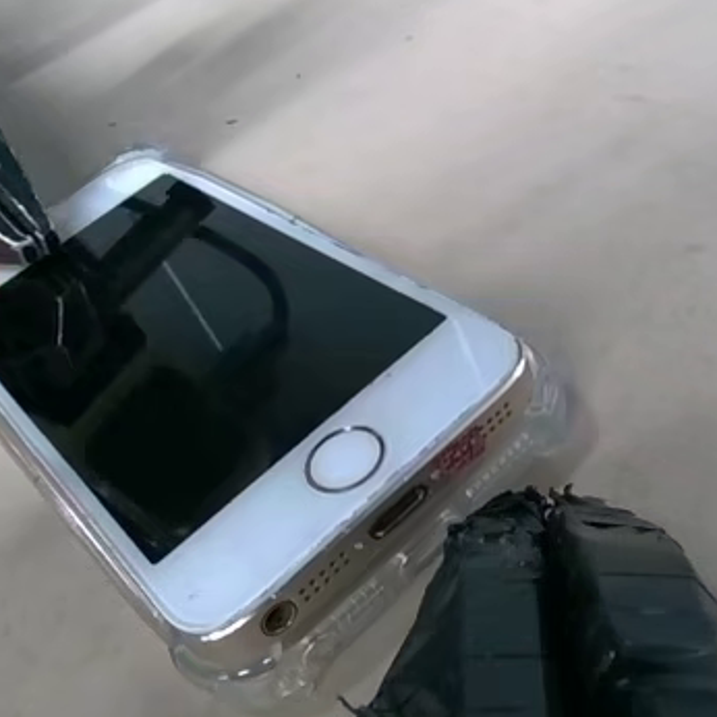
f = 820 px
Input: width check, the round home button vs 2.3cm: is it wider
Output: Nope
